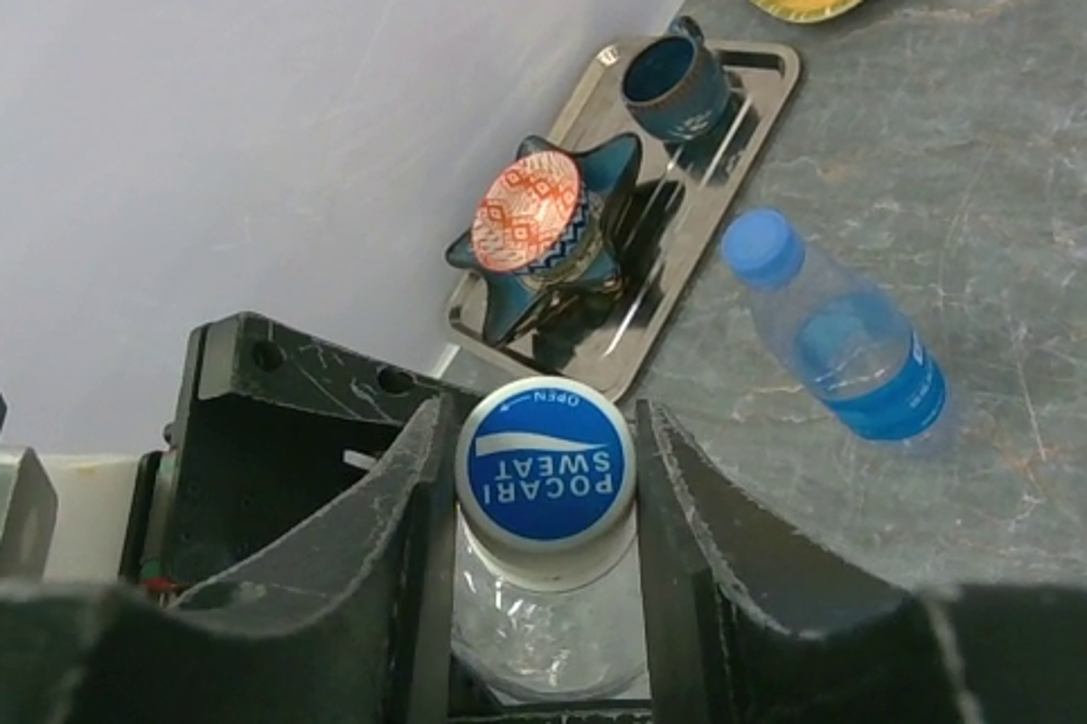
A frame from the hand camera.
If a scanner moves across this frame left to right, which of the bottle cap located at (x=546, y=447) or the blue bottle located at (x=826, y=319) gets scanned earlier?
the bottle cap
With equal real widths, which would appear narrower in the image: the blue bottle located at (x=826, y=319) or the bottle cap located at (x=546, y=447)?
the blue bottle
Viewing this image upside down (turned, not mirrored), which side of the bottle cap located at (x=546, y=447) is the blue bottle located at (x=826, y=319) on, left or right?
left
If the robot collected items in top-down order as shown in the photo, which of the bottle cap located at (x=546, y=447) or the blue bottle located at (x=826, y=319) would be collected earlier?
the blue bottle
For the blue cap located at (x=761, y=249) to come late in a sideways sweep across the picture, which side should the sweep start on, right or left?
left
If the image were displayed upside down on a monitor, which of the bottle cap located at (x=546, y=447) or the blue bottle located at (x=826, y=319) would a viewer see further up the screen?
the bottle cap
